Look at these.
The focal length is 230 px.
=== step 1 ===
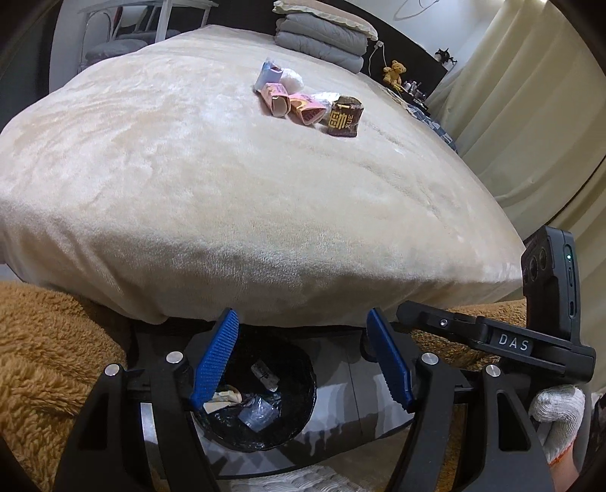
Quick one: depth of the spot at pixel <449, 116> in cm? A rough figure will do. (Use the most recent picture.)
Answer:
146
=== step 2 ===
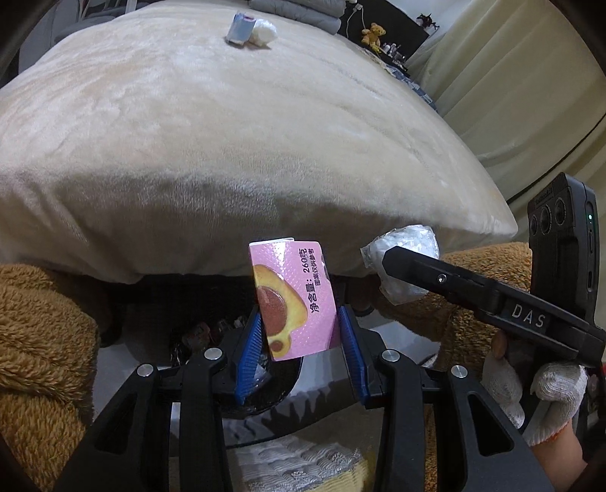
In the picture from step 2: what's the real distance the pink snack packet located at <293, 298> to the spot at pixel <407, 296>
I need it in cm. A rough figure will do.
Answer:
8
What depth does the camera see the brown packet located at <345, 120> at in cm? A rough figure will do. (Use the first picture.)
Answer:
29
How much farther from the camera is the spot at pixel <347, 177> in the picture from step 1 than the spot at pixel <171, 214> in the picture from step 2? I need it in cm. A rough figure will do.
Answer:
11
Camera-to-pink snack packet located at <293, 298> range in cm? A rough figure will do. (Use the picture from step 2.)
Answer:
11
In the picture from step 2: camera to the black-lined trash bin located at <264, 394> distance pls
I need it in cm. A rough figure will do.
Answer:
40
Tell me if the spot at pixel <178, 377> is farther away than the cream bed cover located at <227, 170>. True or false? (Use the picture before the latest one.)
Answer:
False.
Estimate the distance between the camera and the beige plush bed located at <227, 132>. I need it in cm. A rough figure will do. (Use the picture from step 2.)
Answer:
14
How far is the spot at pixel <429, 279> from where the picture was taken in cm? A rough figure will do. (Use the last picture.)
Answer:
12
